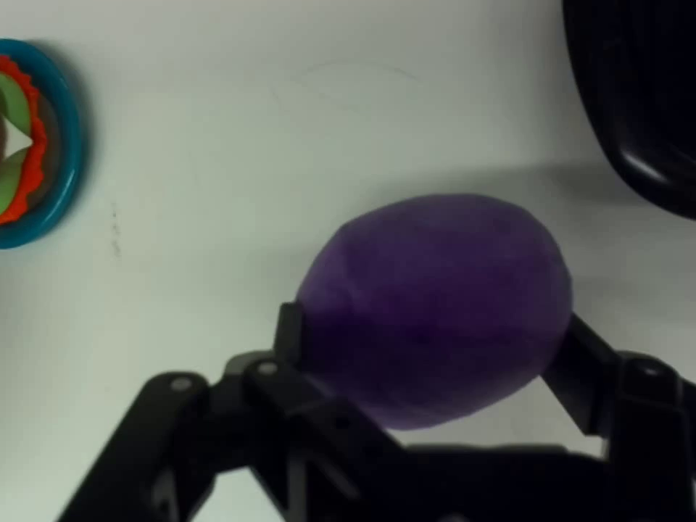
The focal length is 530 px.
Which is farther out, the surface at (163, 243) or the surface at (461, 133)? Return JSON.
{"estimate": "surface at (163, 243)"}
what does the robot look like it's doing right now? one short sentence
It seems to be picking up or moving an object held in its gripper.
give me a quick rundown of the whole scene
A black gripper is holding a rounded purple object over a white surface. At the left edge there's part of a round teal item with red, green and white pieces in it. A glossy black item with a rounded corner is partly visible at the top right.
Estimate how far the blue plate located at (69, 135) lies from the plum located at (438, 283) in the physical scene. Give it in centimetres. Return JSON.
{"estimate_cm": 18.6}
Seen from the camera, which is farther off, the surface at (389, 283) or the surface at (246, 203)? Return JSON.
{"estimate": "surface at (246, 203)"}
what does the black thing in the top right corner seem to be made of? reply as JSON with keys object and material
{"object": "black item in top right corner", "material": "glossy, probably plastic"}
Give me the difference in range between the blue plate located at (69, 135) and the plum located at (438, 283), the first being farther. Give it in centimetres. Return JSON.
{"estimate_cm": 9.3}
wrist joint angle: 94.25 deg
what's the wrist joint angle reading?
94.25 deg
